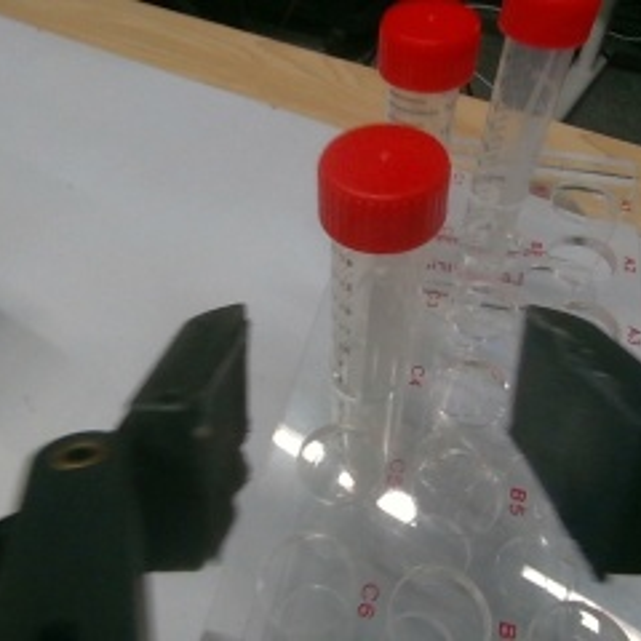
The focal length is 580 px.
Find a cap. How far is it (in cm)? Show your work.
Location: (383, 166)
Endpoints: (319, 188), (447, 188)
Apparent size = 447 − 319 = 128 px
Physical size ≈ 1.9 cm
Depth = focal length × physical size / apparent size = 580 × 1.9 / 128 = 8.6 cm
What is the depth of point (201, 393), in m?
0.072
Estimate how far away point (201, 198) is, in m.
0.281
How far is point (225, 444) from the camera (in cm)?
8.0
